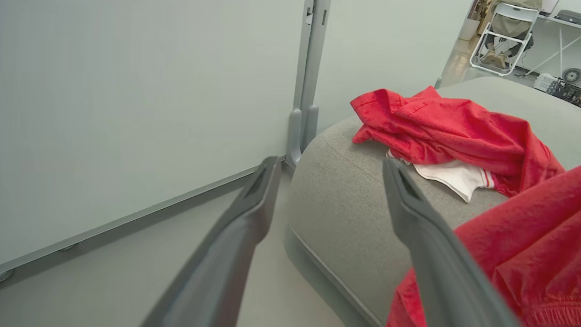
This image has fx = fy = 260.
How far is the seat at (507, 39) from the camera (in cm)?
275.4
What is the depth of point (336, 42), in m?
0.716
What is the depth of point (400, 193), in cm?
8.6
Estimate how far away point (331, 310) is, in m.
0.523
